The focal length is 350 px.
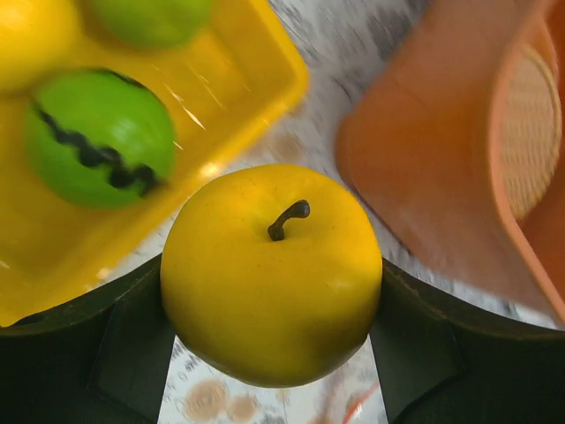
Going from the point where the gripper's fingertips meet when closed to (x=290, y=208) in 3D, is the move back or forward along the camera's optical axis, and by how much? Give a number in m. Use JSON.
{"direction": "back", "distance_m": 0.043}

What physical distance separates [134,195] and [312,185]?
0.116m

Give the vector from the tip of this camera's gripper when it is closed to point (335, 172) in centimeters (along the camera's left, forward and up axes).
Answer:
(-6.0, 19.3, 6.0)

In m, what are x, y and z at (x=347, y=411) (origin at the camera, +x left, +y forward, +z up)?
(-0.082, 0.394, -0.225)

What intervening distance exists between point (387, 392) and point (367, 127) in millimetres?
228

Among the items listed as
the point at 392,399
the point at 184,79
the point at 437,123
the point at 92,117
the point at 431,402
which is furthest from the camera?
the point at 184,79

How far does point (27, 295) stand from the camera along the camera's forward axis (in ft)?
0.710

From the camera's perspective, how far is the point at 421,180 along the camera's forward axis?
241 millimetres

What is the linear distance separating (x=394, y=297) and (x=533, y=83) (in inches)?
14.39

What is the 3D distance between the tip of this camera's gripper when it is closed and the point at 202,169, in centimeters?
9.5

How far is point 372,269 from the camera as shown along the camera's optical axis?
0.107 meters

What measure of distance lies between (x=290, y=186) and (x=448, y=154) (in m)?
0.139

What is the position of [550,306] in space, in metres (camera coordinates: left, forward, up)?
(-0.194, 0.241, -0.065)

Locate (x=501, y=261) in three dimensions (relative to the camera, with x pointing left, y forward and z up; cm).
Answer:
(-16.0, 24.3, -3.2)

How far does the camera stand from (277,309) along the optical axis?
0.307 feet

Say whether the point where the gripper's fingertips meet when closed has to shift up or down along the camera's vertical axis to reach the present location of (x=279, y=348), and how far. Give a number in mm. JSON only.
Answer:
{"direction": "down", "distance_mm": 18}

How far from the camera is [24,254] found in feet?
0.755

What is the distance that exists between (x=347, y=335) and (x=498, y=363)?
4.7 cm

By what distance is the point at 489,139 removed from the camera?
18.3 cm

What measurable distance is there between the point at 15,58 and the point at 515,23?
0.882 ft

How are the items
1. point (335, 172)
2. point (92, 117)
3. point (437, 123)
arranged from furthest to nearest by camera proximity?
1. point (335, 172)
2. point (437, 123)
3. point (92, 117)

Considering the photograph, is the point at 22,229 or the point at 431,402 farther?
the point at 22,229

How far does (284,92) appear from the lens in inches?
9.57

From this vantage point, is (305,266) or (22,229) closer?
(305,266)

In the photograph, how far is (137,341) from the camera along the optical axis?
0.095 metres

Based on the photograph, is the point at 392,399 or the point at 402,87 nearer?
the point at 392,399

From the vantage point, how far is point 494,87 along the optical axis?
0.592 ft
